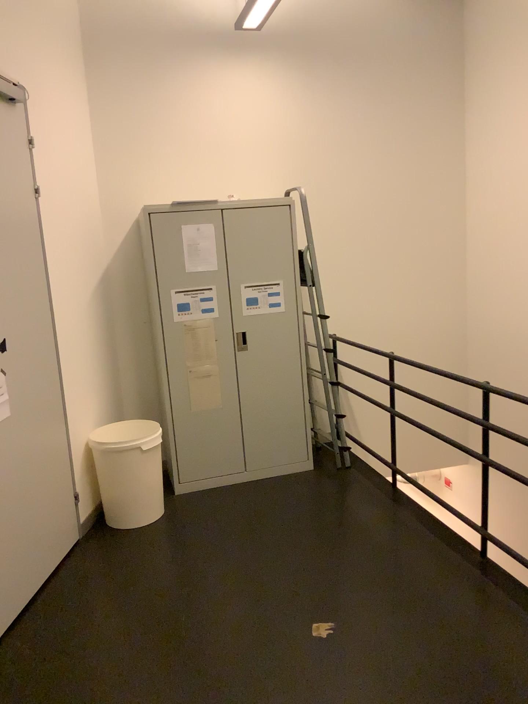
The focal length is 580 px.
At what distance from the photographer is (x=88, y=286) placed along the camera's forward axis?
375 cm

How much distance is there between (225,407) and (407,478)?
49.8 inches

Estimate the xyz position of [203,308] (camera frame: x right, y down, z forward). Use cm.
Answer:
(-39, -24, 381)

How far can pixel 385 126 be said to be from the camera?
453 centimetres

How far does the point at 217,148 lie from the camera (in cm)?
422

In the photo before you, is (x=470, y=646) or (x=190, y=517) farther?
(x=190, y=517)

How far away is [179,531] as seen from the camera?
11.2 ft

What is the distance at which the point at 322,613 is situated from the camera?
8.31 feet

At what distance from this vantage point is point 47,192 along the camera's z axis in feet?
10.5

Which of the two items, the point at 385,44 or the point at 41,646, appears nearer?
the point at 41,646

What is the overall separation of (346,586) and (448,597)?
1.48 ft

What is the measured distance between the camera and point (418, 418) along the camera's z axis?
3500mm

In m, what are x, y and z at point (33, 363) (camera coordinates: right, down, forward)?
(-1.14, 0.09, 2.90)

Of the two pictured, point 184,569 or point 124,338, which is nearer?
point 184,569

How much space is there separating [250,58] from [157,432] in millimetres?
2717

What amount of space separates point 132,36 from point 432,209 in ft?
8.46

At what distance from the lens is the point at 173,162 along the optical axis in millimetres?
4156

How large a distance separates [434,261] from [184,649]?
3.54m

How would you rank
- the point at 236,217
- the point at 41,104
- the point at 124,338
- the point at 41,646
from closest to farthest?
1. the point at 41,646
2. the point at 41,104
3. the point at 236,217
4. the point at 124,338

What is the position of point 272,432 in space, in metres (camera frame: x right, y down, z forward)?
(0.07, 0.61, 4.08)

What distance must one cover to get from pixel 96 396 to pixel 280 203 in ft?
5.75

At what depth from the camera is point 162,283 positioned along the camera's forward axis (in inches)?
147

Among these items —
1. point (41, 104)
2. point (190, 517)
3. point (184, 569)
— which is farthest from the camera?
point (190, 517)
